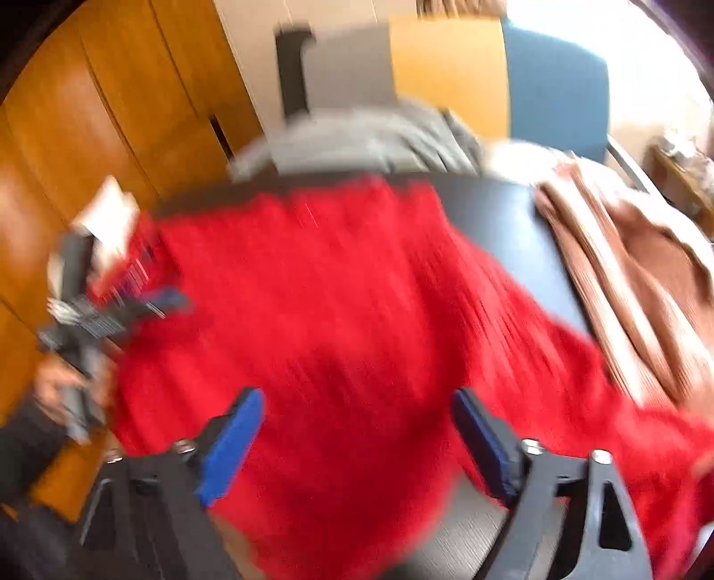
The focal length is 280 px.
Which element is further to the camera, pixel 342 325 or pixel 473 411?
pixel 342 325

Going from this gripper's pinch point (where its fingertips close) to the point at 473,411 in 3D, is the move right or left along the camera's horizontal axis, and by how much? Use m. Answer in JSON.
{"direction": "right", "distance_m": 0.045}

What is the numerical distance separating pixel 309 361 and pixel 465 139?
80.0 centimetres

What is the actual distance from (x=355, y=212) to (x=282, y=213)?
0.12 meters

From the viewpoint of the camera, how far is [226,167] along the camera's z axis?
1.13 metres

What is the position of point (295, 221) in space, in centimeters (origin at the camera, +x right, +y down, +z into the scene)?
(-8.5, -13.0, 37.3)

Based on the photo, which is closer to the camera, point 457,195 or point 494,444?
point 494,444

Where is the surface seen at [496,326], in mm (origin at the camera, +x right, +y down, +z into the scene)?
(120, 12, 211)

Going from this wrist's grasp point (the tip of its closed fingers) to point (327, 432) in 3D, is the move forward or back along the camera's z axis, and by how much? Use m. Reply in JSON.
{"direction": "forward", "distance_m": 0.072}

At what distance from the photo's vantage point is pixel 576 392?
163 millimetres

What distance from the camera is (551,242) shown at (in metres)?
0.26

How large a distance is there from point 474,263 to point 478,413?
19.1 centimetres

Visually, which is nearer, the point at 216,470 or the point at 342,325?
the point at 216,470

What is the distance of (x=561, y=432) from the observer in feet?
0.50

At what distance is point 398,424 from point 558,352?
151mm

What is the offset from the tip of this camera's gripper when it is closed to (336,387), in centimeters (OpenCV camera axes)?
(-1.6, 2.4, 8.7)

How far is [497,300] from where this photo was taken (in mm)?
227

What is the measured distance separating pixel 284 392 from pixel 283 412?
0.02 metres

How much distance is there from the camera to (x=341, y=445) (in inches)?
7.61

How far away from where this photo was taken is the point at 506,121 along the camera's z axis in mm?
612

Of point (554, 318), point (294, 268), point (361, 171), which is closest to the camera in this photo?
point (554, 318)

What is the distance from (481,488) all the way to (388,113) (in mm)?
914

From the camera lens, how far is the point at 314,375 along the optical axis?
0.23m

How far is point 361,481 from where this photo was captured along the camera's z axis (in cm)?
17.3

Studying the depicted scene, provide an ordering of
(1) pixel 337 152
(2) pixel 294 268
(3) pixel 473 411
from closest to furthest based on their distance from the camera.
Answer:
1. (3) pixel 473 411
2. (2) pixel 294 268
3. (1) pixel 337 152

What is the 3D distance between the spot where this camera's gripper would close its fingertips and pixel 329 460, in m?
0.10

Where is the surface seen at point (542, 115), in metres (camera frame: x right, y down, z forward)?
(0.583, -0.613, 0.536)
